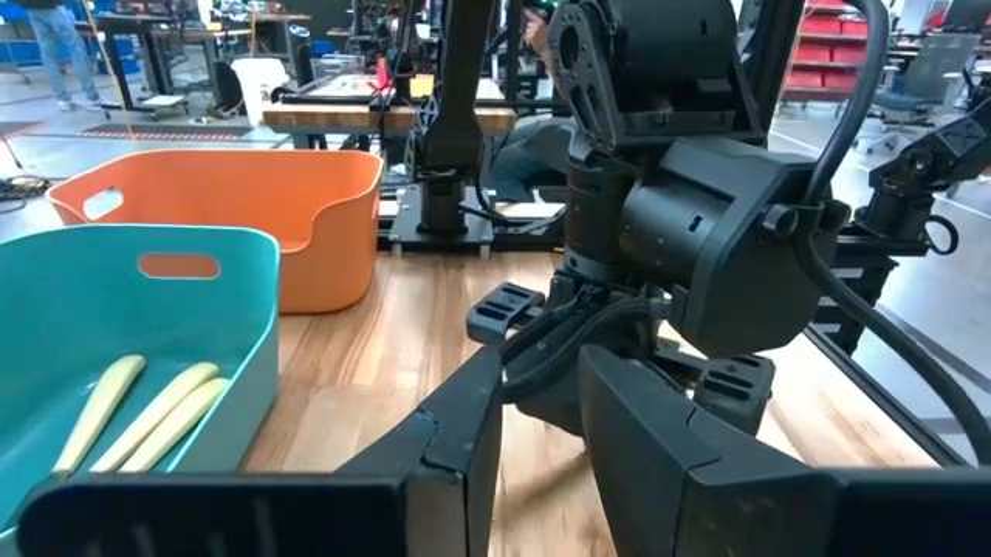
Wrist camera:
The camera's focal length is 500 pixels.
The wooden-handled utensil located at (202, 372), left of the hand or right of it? With the gripper as reference, the wooden-handled utensil located at (202, 372) sits to the left.
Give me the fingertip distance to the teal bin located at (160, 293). Distance from the fingertips to the teal bin located at (160, 293): 15.4 in.
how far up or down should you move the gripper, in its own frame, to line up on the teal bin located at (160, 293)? The up/down move of the end effector in its own frame that lines it up with the teal bin located at (160, 293) is 3.3 in down.
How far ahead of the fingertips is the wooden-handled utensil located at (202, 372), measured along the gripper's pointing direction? The approach-axis offset between the TCP and the wooden-handled utensil located at (202, 372) is 9.5 in.
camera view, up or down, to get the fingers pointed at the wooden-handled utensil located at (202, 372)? To aim directly at the wooden-handled utensil located at (202, 372), the end effector must shift, in its own camera frame, down.
